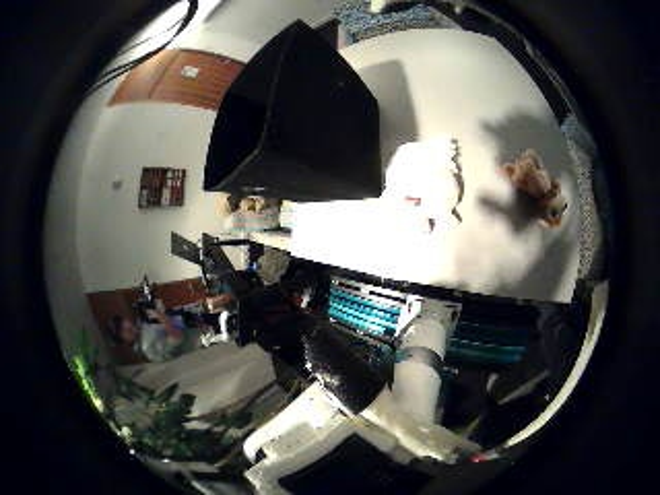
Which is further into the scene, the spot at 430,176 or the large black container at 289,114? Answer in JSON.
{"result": "spot at 430,176"}

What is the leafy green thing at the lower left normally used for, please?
Decorating a room

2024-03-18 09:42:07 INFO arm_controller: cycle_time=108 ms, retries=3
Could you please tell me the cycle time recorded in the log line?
108 ms

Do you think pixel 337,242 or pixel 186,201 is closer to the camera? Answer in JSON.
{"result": "pixel 337,242"}

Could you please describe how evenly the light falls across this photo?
Uneven, with bright glare and dark shadows

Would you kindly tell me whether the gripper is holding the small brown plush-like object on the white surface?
No, it isn't holding it

